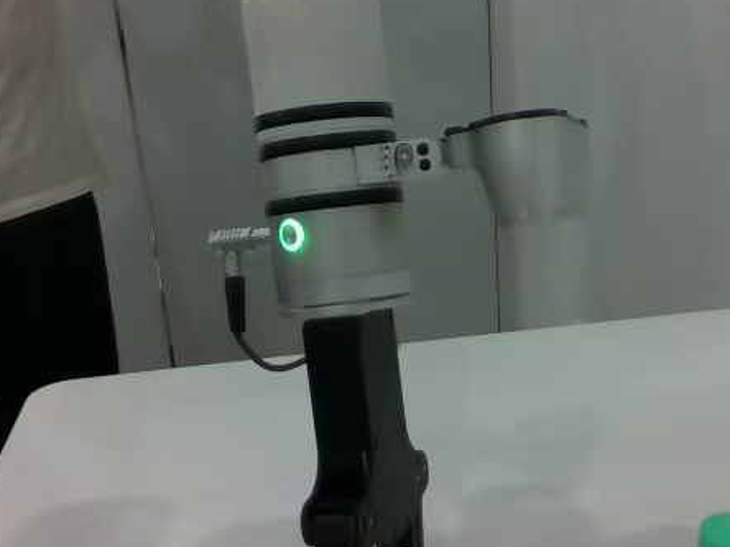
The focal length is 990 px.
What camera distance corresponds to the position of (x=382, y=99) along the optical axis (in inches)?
14.39

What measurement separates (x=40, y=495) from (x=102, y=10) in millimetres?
1508

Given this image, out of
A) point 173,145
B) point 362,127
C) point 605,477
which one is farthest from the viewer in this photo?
point 173,145

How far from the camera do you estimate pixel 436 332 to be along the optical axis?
2.286 meters

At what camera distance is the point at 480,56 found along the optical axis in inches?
81.82

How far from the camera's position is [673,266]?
128.1 centimetres

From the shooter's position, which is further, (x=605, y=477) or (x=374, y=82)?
(x=605, y=477)

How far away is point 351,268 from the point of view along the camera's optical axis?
1.192ft

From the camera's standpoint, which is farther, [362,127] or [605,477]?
[605,477]

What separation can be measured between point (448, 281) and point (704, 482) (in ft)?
5.472

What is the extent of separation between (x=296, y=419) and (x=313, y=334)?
1.086 feet

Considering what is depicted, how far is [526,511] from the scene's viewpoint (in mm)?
558

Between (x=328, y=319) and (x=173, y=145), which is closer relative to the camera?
(x=328, y=319)

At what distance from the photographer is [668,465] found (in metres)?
0.604

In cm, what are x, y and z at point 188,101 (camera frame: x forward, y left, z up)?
(202.5, 35.1, 34.4)

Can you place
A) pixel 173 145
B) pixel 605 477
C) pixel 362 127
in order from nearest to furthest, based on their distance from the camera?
1. pixel 362 127
2. pixel 605 477
3. pixel 173 145

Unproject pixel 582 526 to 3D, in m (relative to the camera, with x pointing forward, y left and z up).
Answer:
(0.542, -0.120, -0.140)

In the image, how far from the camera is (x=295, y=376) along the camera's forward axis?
75.9cm

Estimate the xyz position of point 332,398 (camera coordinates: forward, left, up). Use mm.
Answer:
(372, 12, -47)

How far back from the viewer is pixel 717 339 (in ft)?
2.637

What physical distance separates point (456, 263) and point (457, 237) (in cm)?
6.2

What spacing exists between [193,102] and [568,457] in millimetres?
1554

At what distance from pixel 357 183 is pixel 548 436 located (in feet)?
1.125
